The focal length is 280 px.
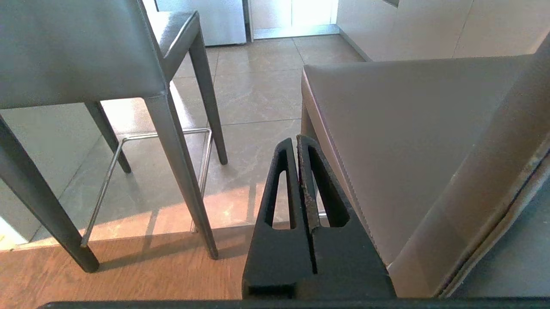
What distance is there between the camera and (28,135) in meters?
0.90

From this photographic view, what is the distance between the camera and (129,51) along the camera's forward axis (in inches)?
16.38

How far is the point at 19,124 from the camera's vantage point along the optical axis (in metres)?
0.87

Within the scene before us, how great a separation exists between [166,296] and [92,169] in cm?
70.3

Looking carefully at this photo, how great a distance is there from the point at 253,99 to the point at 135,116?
0.64 metres

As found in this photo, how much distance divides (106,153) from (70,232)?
0.62 metres

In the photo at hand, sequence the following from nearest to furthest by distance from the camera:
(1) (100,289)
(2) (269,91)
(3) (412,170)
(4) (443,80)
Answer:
(3) (412,170) → (4) (443,80) → (1) (100,289) → (2) (269,91)

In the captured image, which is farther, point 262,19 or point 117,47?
point 262,19

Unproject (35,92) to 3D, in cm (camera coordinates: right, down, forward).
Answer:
(-40.0, -10.2, 43.9)

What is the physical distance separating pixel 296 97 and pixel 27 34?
125.6 centimetres

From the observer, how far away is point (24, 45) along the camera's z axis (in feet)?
1.28

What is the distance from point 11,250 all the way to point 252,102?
1.13 metres

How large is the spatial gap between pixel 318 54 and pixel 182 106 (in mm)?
1071

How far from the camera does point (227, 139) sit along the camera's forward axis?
1.27 m

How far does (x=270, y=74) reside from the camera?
1.78 m

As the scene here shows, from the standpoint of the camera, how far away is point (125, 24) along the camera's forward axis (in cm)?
39.0

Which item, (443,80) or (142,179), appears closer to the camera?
(443,80)

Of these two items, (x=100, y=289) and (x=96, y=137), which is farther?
(x=96, y=137)

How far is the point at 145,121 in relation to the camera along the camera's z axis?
141.8 centimetres

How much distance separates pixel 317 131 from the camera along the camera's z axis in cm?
38.2

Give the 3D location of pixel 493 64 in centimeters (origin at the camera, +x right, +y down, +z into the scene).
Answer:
(33.0, -14.1, 42.1)

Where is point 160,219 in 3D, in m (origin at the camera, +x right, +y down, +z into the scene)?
(-0.409, 0.221, 0.937)

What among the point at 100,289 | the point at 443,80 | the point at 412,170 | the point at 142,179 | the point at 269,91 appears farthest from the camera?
the point at 269,91
